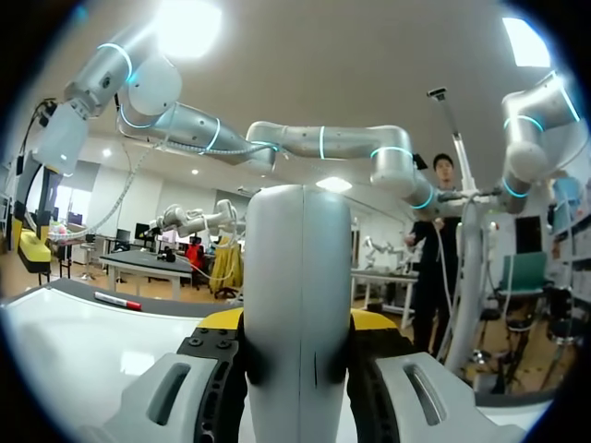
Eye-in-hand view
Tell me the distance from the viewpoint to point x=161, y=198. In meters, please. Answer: It's about 3.701 m away.
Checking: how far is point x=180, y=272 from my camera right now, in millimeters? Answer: Roughly 1088 mm from the viewpoint.
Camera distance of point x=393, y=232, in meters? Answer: Roughly 4.468 m from the viewpoint.
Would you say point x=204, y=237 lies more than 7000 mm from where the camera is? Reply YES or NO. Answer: NO
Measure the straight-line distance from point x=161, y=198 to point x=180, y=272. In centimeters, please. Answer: Around 372.8 cm, point to point.
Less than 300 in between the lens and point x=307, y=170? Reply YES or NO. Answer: YES
